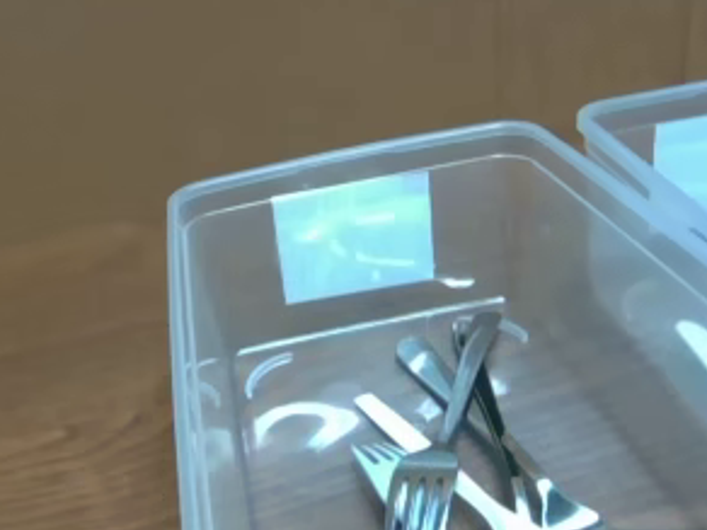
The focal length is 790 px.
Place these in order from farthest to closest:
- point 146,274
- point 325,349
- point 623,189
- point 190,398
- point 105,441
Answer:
point 146,274, point 325,349, point 105,441, point 623,189, point 190,398

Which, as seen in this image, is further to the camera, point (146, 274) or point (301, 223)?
point (146, 274)

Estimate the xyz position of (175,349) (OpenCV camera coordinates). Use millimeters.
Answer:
(-60, 28, 257)

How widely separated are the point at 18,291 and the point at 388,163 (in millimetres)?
287

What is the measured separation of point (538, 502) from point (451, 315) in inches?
5.38

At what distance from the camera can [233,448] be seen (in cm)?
34.8

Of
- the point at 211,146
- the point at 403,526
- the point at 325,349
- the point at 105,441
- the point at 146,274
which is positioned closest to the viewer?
the point at 403,526

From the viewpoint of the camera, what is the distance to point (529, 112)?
2.098 ft

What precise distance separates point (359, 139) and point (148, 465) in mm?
341

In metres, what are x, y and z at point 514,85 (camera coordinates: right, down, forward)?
(0.120, -0.136, 0.627)

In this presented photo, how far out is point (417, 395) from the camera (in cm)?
38.4

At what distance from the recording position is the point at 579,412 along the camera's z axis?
0.365 m

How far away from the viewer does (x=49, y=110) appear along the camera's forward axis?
21.94 inches

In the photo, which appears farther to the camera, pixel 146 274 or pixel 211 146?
pixel 211 146

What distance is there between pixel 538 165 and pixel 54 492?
277mm

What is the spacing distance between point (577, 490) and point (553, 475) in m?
0.011

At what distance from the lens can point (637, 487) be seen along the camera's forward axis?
12.77 inches

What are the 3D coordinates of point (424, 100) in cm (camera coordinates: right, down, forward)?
(5.2, -12.5, 61.7)

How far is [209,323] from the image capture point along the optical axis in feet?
1.178

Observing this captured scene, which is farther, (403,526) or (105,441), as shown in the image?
(105,441)

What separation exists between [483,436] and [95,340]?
0.237 m

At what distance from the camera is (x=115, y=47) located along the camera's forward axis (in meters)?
0.548

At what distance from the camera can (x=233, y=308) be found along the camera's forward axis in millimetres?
394
